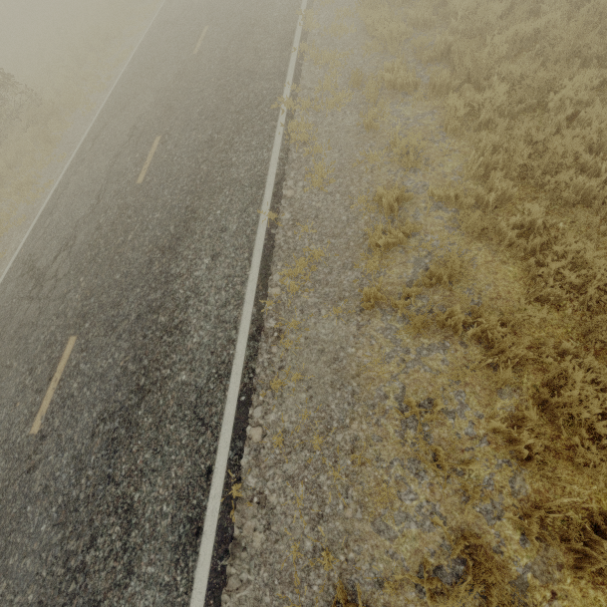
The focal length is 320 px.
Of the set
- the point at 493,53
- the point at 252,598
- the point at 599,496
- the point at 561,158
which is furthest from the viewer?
the point at 493,53

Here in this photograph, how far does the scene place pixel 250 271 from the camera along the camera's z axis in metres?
5.81

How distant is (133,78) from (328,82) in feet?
26.2

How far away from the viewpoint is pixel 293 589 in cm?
364

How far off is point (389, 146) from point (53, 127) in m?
12.9

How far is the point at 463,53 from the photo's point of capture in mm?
6621

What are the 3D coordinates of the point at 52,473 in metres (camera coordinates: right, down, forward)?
(-3.92, 2.66, 5.04)

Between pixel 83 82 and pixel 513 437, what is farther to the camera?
pixel 83 82

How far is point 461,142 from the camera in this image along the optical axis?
5987mm

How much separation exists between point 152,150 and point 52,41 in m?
15.8

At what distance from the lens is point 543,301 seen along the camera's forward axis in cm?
433

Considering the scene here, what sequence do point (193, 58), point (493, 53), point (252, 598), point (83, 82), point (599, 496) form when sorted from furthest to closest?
point (83, 82) → point (193, 58) → point (493, 53) → point (252, 598) → point (599, 496)

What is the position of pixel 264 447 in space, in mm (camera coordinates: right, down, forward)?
(-541, 2017, 4471)

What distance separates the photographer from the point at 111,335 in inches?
237

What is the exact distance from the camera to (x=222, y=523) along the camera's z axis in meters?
4.09

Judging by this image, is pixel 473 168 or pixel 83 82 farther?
pixel 83 82

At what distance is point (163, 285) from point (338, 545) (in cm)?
510

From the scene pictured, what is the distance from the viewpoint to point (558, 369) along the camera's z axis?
3.63 metres

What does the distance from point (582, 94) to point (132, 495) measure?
30.6ft

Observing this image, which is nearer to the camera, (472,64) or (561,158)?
(561,158)

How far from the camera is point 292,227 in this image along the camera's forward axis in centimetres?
618

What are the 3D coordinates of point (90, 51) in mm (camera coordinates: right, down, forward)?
(-9933, -11762, 15230)

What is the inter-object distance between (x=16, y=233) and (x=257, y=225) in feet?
26.7
